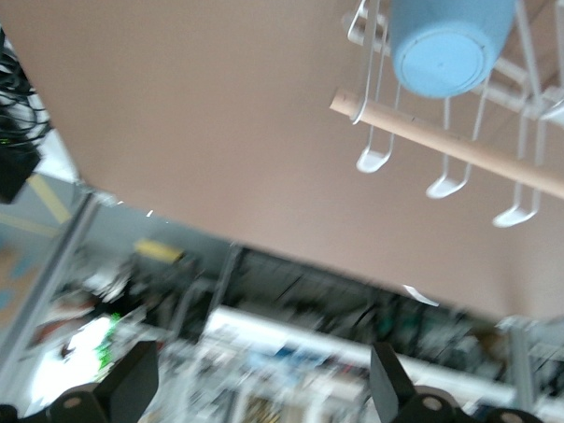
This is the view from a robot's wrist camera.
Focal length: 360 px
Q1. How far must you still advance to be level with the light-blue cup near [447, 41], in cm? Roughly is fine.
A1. About 3 centimetres, forward only.

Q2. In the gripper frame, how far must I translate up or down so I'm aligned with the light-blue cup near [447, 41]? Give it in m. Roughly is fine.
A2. Move the gripper 0.15 metres up.

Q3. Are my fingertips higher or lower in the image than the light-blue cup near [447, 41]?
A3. In the image, the fingertips appear lower than the light-blue cup near [447, 41].

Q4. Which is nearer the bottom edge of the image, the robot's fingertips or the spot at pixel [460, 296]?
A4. The robot's fingertips are closer to the bottom edge than the spot at pixel [460, 296].

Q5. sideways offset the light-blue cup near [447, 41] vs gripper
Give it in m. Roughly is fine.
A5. My estimate is 0.09 metres to the right.

